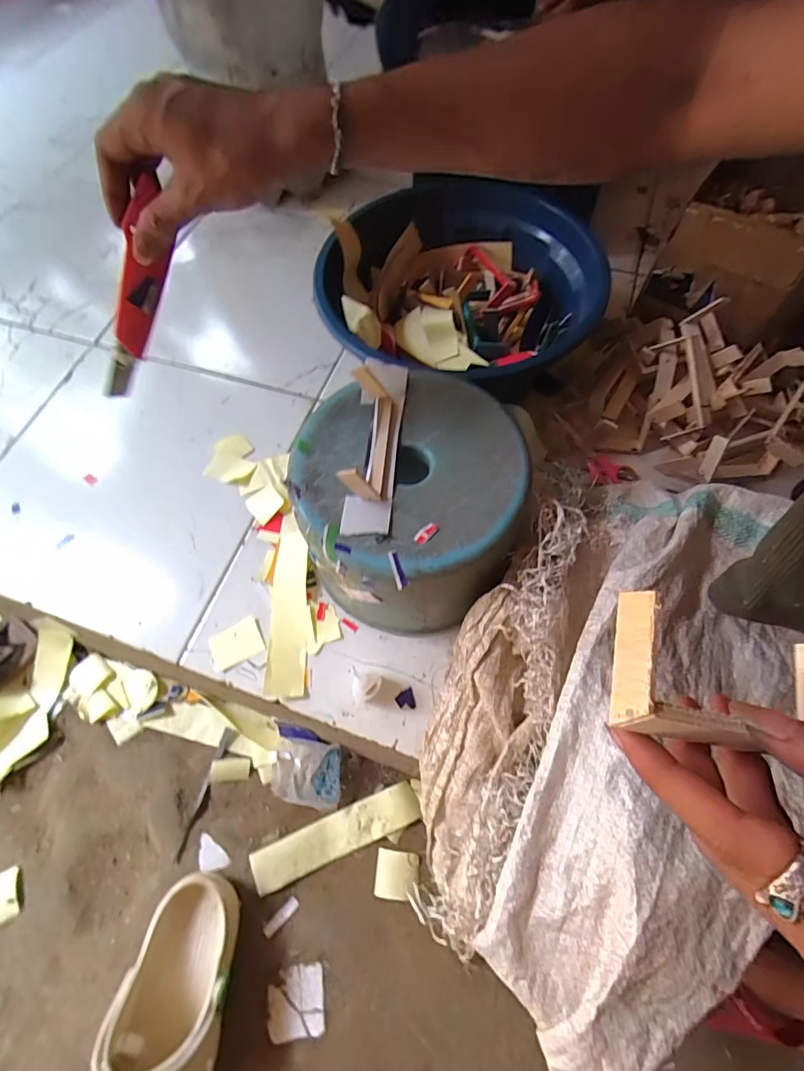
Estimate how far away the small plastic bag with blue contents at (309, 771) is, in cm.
55.8
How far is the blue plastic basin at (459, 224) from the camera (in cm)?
60.6
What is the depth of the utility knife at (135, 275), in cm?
37.0
